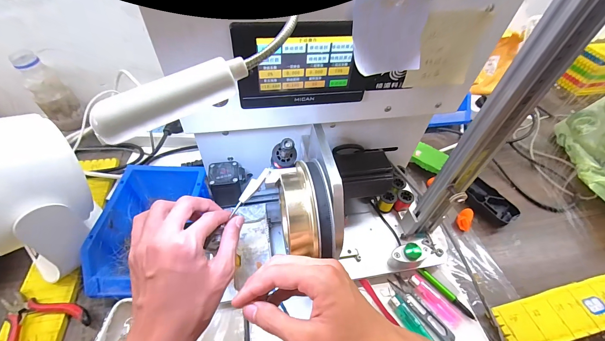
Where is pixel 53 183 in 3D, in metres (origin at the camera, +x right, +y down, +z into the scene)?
(-0.273, 0.014, 0.293)

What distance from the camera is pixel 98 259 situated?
0.339m

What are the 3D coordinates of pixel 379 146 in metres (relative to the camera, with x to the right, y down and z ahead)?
(0.127, -0.039, 0.441)

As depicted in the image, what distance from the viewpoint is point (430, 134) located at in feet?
2.113

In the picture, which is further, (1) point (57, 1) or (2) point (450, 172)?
(1) point (57, 1)

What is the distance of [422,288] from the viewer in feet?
1.276

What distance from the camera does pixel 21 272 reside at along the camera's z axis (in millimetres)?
364

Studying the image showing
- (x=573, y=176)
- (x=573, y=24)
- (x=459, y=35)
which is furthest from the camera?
(x=573, y=176)

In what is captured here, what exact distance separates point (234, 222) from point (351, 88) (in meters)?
0.193

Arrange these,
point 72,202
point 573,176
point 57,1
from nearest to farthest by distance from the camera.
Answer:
1. point 72,202
2. point 57,1
3. point 573,176

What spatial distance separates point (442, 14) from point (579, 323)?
0.444 meters

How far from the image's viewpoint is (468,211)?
47.1cm

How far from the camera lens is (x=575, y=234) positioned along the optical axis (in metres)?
0.468

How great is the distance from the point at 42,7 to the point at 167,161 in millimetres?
317

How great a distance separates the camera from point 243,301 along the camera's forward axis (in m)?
0.221

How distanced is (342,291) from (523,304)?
34.7cm

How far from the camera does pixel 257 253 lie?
391mm

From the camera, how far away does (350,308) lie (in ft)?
0.637

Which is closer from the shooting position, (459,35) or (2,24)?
(459,35)

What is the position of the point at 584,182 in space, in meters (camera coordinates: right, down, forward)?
(0.539, 0.024, 0.513)

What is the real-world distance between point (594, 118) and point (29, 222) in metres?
0.943

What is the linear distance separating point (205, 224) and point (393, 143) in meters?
0.328
